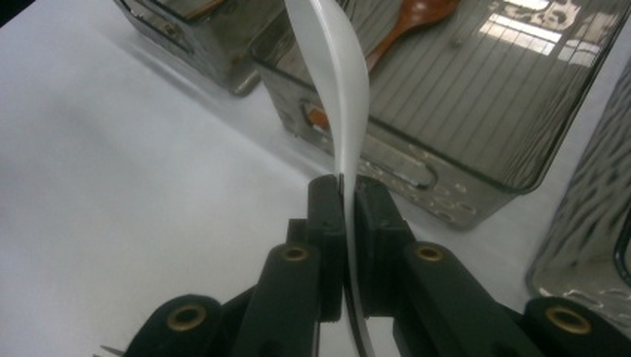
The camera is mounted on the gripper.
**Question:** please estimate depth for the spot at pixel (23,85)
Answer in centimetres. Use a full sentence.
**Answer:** The distance between the lens and the spot at pixel (23,85) is 30.0 centimetres.

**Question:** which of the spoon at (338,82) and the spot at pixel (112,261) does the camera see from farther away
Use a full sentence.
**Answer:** From the camera's viewpoint, the farther of the spoon at (338,82) and the spot at pixel (112,261) is the spot at pixel (112,261).

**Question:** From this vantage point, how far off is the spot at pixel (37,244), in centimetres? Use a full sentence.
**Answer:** The z-distance from the camera to the spot at pixel (37,244) is 23.7 centimetres.

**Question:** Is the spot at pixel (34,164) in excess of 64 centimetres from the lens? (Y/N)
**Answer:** N.

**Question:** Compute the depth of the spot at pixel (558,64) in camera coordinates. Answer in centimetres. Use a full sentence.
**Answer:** In camera coordinates, the spot at pixel (558,64) has a depth of 23.0 centimetres.

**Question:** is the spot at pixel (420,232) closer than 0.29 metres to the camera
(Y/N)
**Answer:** Y.

